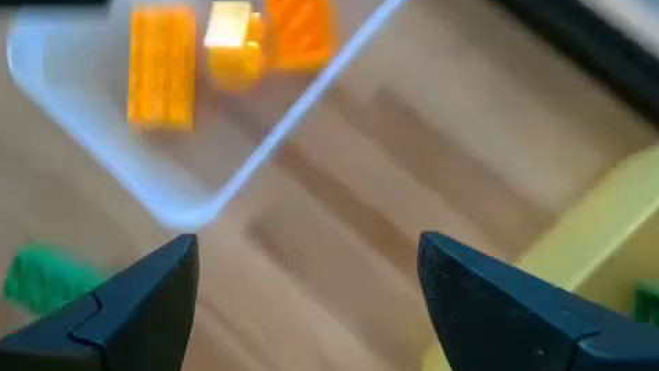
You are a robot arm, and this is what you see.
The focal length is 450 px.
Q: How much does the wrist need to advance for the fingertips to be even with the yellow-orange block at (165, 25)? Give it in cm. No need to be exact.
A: 16 cm
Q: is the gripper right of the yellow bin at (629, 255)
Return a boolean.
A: false
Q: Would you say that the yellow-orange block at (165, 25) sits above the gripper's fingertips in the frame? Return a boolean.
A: true
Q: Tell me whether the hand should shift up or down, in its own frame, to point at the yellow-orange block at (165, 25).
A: up
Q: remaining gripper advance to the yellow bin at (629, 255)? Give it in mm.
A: 103 mm
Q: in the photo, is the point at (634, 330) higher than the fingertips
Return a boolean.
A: false
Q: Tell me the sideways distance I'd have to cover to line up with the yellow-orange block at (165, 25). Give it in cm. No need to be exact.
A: 7 cm to the left
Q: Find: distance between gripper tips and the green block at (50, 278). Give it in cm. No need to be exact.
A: 20 cm
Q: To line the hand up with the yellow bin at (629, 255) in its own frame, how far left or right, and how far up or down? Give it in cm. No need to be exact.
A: 17 cm to the right, 6 cm down
